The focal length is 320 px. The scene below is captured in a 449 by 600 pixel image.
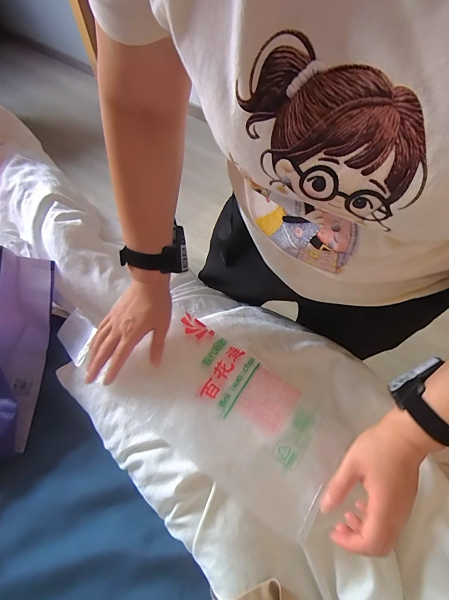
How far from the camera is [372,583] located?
13.90 inches

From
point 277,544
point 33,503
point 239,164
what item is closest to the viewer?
point 239,164

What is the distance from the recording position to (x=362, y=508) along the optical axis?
349 mm

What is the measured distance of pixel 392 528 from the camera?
29.7 centimetres

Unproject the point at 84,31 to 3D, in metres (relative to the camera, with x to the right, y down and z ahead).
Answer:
(-0.840, -1.602, 1.926)

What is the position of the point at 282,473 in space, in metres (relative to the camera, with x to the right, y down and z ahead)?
(0.070, 0.207, 0.384)

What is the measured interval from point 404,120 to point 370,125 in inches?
0.61

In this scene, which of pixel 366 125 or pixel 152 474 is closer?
pixel 366 125

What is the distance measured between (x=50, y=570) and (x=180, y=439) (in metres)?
0.260

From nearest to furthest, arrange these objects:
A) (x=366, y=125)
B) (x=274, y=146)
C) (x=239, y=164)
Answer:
(x=366, y=125), (x=274, y=146), (x=239, y=164)

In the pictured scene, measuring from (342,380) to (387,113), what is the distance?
0.420 m

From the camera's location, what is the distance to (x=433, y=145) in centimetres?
14.4

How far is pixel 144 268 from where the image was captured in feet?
1.380

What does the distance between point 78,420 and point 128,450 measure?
150 mm

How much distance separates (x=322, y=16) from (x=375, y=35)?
0.025 metres

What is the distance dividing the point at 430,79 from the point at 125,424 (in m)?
0.449

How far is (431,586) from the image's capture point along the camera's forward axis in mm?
369

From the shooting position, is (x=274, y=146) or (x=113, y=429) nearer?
(x=274, y=146)

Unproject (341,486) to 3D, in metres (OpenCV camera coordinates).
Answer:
(0.119, 0.189, 0.328)

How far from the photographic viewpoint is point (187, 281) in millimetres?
571

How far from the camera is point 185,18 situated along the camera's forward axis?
6.89 inches

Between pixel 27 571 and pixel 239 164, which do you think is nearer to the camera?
pixel 239 164

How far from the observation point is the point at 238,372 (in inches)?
17.00
